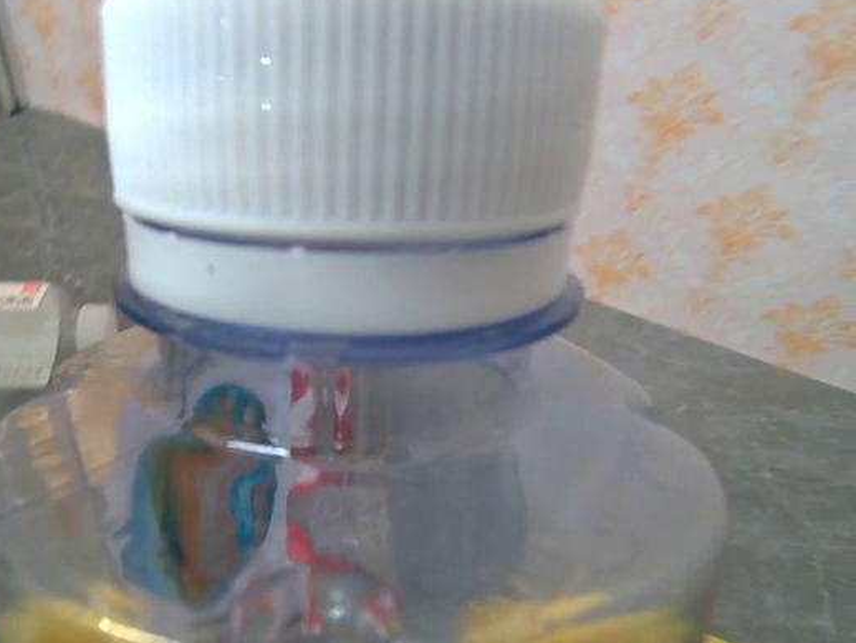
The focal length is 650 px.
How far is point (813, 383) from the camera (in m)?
0.47
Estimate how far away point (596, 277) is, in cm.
52.5
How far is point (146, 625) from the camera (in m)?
0.07
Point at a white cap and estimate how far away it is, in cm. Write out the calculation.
Location: (96, 319)
Edges: (75, 327), (118, 327)
Size in pixels = 118 - 75 = 43 px
Actual size: about 2.7 cm
Depth = focal length * actual size / size in pixels = 650 * 2.7 / 43 = 40.8 cm
